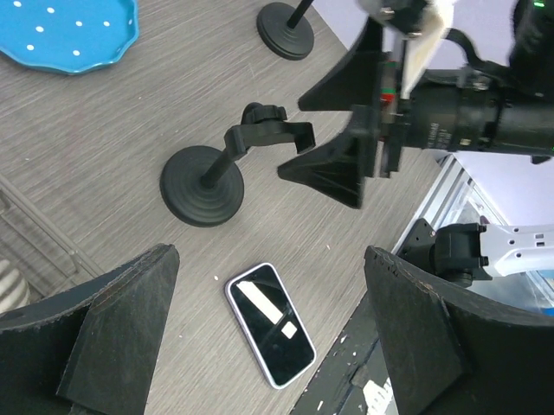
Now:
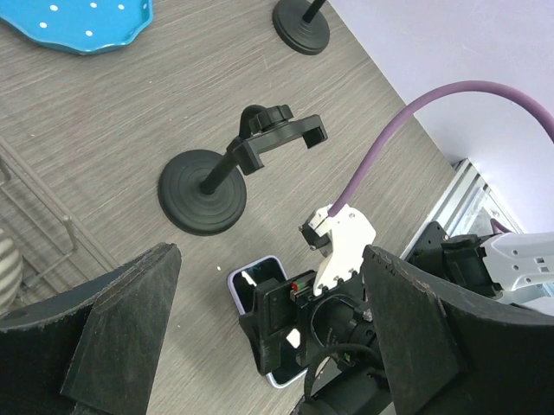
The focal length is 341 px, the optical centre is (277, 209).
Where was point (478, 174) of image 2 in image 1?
[462, 168]
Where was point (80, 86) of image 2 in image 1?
[70, 106]
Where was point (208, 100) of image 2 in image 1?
[197, 113]
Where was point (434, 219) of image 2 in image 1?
[422, 216]
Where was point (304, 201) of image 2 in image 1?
[295, 206]
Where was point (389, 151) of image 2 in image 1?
hidden
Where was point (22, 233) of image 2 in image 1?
[24, 257]
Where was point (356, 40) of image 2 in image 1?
[340, 42]
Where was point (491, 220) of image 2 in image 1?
[476, 214]
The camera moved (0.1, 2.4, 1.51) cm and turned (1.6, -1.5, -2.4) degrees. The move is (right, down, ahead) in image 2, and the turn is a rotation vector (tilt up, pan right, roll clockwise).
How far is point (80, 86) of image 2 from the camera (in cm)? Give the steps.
In image 1: (70, 106)
Lens distortion: small
Corrected for the turn = (70, 106) rotated by (-1.6, 1.5, 2.4) degrees = (88, 110)
Disparity in y = 110 - 86 = 24 px
Pixels from centre = 110 - 209 = -99 px
Depth = (focal length * move down - pixels from centre * move ahead) / disparity = (341 * 2.4 - (-99) * 1.51) / 24 = (818.4 - (-149.49)) / 24 = 967.89 / 24 = 40.3 cm
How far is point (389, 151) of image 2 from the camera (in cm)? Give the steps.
In image 1: hidden, so can't triangulate
Depth by eye ~ 62.3 cm
